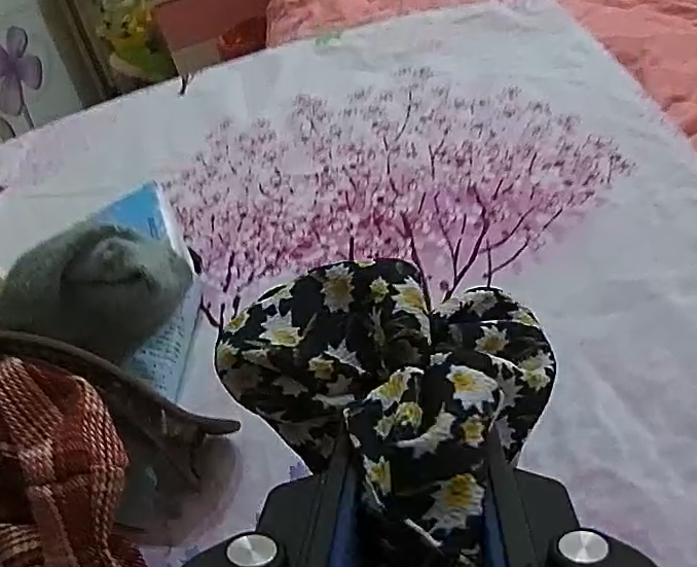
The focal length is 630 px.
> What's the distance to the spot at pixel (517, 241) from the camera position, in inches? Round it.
Close to 9 inches.
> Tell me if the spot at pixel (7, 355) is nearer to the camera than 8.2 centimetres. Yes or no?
No
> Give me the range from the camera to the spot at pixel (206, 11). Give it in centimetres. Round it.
Its depth is about 184 centimetres.
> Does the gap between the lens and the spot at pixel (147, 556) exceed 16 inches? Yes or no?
No
